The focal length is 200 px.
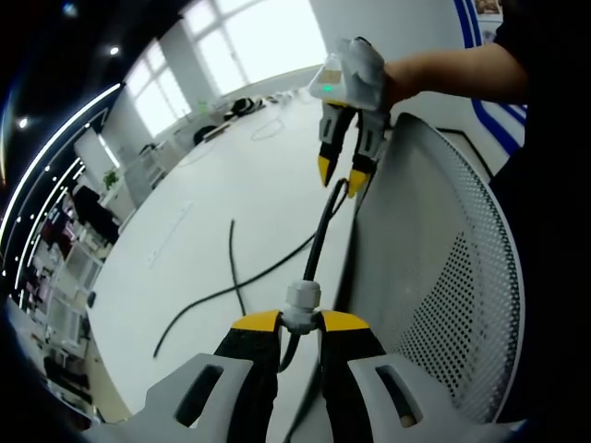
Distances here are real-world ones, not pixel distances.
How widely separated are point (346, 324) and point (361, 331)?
1.1cm

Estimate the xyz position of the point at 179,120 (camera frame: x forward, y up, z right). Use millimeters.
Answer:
(2612, 1805, -2090)

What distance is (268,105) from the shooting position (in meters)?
1.367

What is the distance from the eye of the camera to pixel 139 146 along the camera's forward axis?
126.83 inches

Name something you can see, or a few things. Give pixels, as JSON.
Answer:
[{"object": "white cable gland", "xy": [302, 303]}, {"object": "black cable", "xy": [319, 244]}]

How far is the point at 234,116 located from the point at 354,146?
1.261 meters

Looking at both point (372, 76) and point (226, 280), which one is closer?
point (372, 76)

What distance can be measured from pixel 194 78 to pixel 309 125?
2663mm

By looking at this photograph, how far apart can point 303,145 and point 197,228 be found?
0.463 meters

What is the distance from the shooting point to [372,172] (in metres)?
0.234

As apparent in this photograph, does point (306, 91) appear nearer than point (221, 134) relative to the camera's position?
No

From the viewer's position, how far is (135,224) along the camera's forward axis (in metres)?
0.766

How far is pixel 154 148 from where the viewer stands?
2.401 m

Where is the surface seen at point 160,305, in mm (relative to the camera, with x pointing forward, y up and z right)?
(380, -216, -360)

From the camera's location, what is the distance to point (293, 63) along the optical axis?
1.727 m

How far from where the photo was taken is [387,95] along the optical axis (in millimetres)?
173

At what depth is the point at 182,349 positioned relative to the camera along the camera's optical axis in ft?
0.955

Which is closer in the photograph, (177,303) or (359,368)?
(359,368)
